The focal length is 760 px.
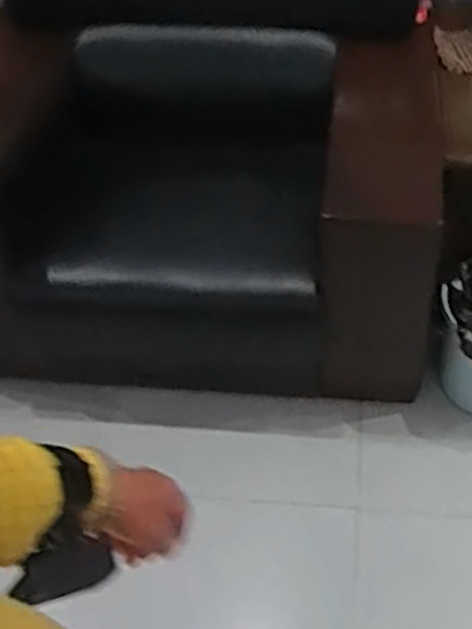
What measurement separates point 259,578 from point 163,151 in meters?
0.88

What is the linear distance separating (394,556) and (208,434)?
1.380ft

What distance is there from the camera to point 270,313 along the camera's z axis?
1.39m

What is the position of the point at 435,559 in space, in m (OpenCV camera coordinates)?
(0.363, 0.437, 1.380)

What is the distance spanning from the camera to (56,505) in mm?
522

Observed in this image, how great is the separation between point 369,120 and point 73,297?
28.50 inches

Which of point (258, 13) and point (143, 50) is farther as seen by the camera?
point (258, 13)

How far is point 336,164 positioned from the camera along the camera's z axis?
1.66 m

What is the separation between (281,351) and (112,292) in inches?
13.19

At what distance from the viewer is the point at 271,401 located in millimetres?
1549

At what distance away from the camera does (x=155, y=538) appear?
0.65m

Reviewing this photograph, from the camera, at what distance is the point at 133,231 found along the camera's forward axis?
5.708ft

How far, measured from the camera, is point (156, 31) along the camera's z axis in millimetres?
1520

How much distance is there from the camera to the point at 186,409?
156.1 cm

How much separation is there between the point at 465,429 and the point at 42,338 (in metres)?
0.84

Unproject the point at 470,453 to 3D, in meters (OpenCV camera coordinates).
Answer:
(0.458, 0.269, 1.464)

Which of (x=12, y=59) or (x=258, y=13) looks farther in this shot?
(x=258, y=13)

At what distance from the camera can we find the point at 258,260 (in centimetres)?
181.4

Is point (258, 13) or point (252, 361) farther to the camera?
point (258, 13)

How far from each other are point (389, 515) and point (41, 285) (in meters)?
0.76

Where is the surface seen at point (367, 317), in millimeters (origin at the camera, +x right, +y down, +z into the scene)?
(241, 3, 1370)
